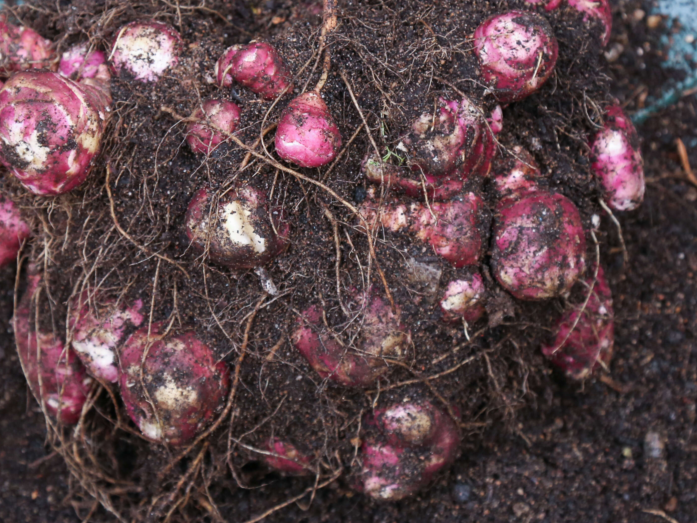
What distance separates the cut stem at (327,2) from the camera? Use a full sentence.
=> The cut stem at (327,2) sits 0.353 meters from the camera.
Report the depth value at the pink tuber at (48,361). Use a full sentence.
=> The distance between the camera and the pink tuber at (48,361) comes out to 0.374 meters.
